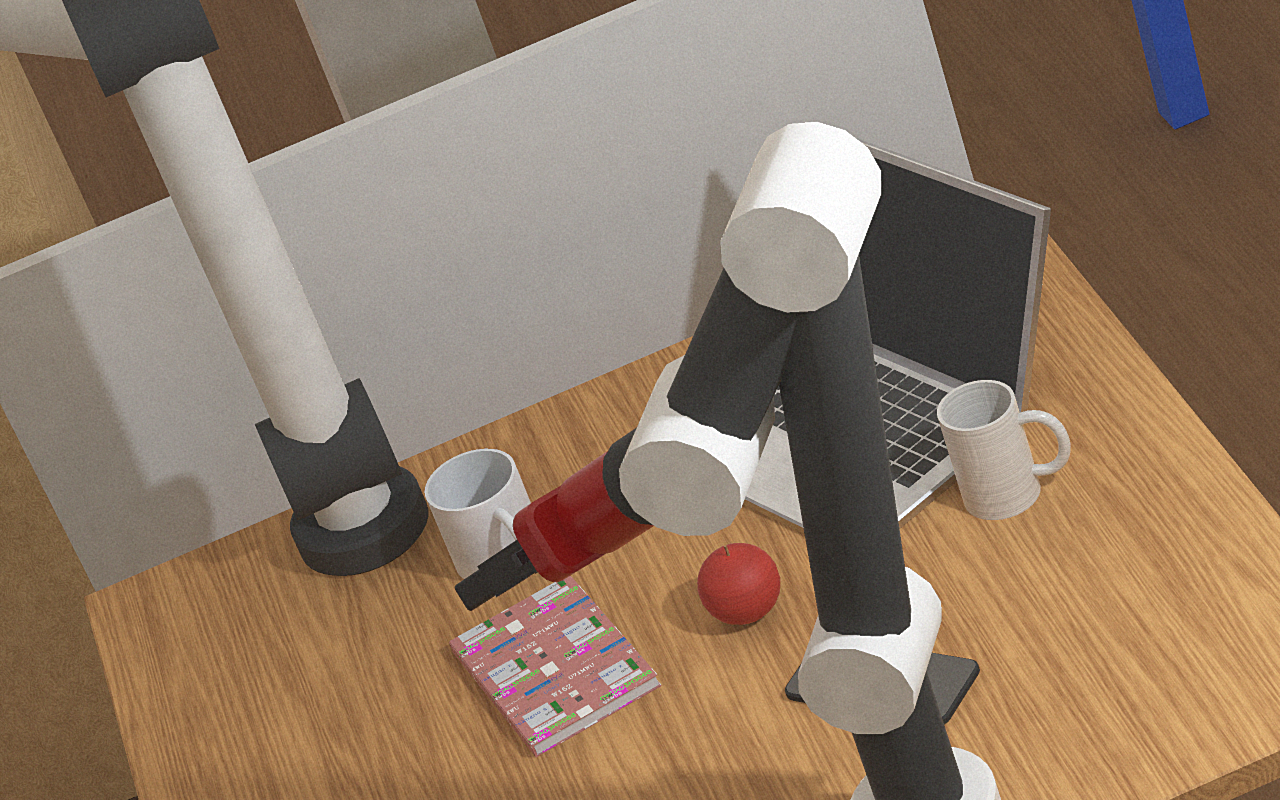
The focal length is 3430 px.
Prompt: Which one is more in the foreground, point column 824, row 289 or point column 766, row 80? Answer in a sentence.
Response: Weighing point column 824, row 289 against point column 766, row 80 for camera distance, the nearer is point column 824, row 289.

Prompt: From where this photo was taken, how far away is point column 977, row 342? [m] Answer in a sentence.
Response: In camera coordinates, point column 977, row 342 has a depth of 2.99 m.

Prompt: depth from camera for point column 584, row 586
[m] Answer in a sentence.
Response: Point column 584, row 586 is at a depth of 2.97 m.

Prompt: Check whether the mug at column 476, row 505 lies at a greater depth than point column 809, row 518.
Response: Yes.

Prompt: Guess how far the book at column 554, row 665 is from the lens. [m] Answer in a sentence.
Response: The book at column 554, row 665 lies at roughly 2.88 m from the camera.

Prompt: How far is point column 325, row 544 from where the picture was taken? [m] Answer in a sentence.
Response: The z-distance from the camera to point column 325, row 544 is 3.07 m.

